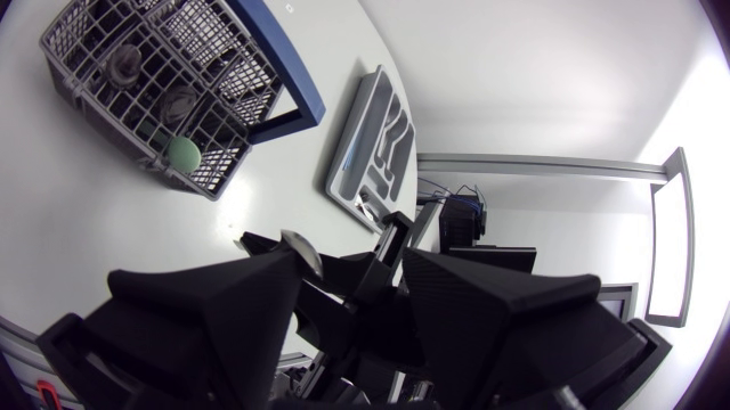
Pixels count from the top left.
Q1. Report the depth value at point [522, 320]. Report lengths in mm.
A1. roughly 39 mm

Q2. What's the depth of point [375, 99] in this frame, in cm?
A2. roughly 65.3 cm

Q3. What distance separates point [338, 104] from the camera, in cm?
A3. roughly 54.0 cm

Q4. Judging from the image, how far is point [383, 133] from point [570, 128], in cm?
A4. roughly 88.5 cm

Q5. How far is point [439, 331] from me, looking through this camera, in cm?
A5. roughly 7.2 cm

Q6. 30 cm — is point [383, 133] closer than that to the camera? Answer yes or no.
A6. no

